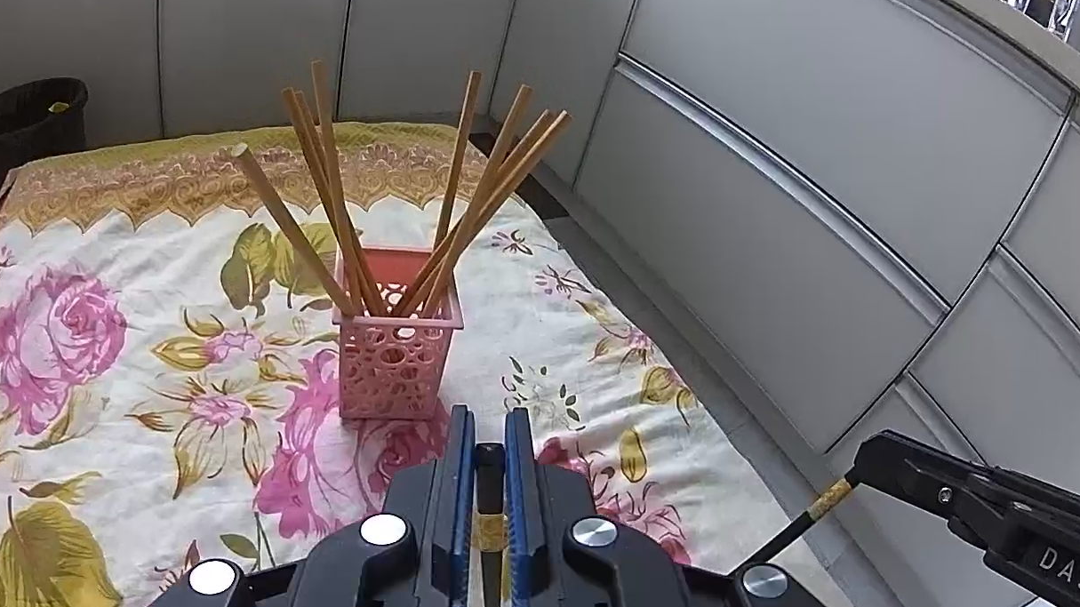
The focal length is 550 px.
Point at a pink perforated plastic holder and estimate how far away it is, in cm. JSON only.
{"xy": [392, 357], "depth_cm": 34.2}
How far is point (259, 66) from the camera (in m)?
1.004
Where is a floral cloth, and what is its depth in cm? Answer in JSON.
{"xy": [140, 406], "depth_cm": 32.9}
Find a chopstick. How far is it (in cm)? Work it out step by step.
Position in the image: (471, 93)
Opposite edges: (439, 241), (476, 71)
Size in the image = sqrt((476 - 439)^2 + (241 - 71)^2) = 174 px
Actual size: about 12.0 cm
Distance from the camera = focal length * actual size / size in the image = 550 * 12.0 / 174 = 37.9 cm
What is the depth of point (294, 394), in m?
0.377
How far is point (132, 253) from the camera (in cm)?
42.8
